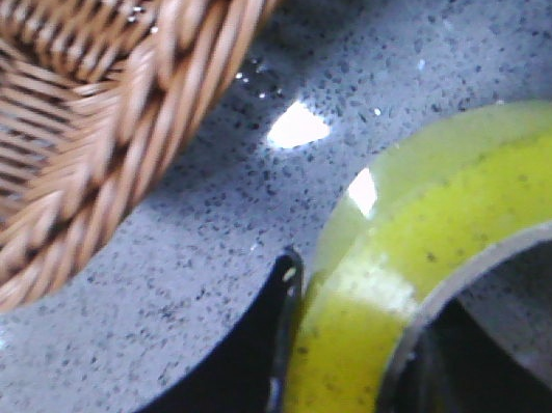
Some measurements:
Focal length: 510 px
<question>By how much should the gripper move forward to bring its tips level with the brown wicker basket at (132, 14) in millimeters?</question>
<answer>55 millimeters</answer>
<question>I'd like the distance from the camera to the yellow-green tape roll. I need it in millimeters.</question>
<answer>72 millimeters</answer>
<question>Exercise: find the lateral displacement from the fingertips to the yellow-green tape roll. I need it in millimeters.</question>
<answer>right 22 millimeters</answer>
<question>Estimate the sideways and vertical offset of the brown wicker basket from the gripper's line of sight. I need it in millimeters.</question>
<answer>left 59 millimeters, up 57 millimeters</answer>
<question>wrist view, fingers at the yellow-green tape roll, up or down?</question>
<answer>up</answer>
